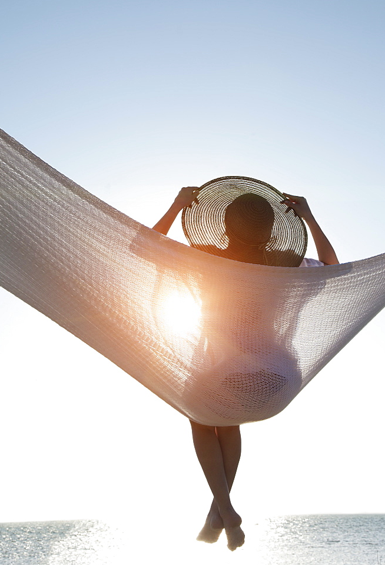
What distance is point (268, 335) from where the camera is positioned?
1.76 m

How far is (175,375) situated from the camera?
180cm

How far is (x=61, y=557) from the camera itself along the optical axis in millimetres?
18225

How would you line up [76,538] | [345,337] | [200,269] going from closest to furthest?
[200,269], [345,337], [76,538]

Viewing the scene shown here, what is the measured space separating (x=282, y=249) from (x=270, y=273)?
1.53 feet

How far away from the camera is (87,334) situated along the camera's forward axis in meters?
1.80

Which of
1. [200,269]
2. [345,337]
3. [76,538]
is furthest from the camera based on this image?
[76,538]

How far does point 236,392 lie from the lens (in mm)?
1739

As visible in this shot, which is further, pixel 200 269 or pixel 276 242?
pixel 276 242

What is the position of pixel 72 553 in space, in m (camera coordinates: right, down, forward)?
(-4.47, 10.13, 19.47)

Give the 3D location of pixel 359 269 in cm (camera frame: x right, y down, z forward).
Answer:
(57, -4, 177)

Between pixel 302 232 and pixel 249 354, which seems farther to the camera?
pixel 302 232

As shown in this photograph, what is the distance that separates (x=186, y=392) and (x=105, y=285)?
0.48 meters

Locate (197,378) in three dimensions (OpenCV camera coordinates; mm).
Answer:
(17, 324, 1768)

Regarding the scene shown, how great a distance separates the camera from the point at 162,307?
5.54 feet

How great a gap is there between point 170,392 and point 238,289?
0.50 m

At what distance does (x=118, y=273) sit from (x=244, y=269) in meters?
0.39

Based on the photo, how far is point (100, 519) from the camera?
4575 centimetres

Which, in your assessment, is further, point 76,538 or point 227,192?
point 76,538

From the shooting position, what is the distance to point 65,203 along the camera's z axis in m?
1.53

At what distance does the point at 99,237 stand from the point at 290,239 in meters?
0.82

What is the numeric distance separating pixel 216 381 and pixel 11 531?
36072 mm

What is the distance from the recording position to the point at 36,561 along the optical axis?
17339 millimetres
